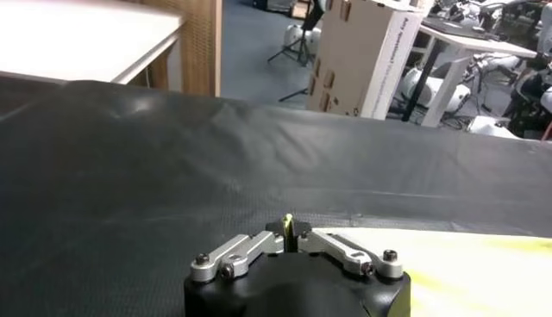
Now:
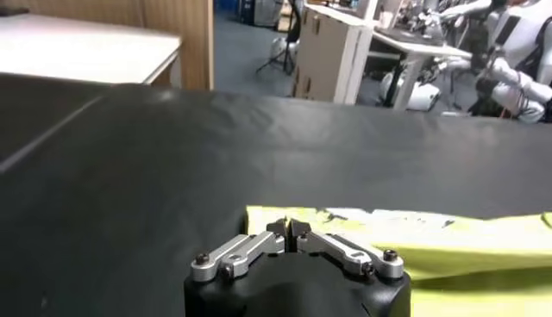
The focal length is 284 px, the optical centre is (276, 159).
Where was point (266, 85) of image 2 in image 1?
[278, 76]
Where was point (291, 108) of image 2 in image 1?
[338, 132]
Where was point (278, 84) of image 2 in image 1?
[292, 76]
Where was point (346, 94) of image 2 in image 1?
[380, 95]
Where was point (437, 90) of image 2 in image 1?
[468, 90]
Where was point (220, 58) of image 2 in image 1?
[230, 44]
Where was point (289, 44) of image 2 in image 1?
[305, 32]
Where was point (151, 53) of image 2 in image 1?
[138, 36]
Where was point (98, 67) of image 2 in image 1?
[54, 53]
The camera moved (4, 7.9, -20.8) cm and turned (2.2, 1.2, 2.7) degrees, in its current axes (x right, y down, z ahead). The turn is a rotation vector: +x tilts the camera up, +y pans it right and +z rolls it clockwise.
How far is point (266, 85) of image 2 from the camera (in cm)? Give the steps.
In image 1: (278, 76)
Lens distortion: small
Corrected for the turn = (278, 76) rotated by (-2.2, -1.2, -2.7) degrees = (268, 88)
Parallax in y = 88 − 85 = 3 px, too small to triangulate
Depth by eye ≈ 308.0 cm
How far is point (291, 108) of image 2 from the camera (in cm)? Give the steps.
In image 1: (338, 132)
Lens distortion: small
Corrected for the turn = (338, 132) rotated by (-2.2, -1.2, -2.7) degrees = (331, 140)
Parallax in x = 331 − 291 = 40 px
Pixels from centre = 331 − 276 = 55 px
Depth = (focal length × move right − pixels from centre × move ahead) ÷ parallax = (284 × 4 − 55 × (-20.8)) ÷ 40 = (1136 − (-1144)) ÷ 40 = 2280 ÷ 40 = 57.0 cm
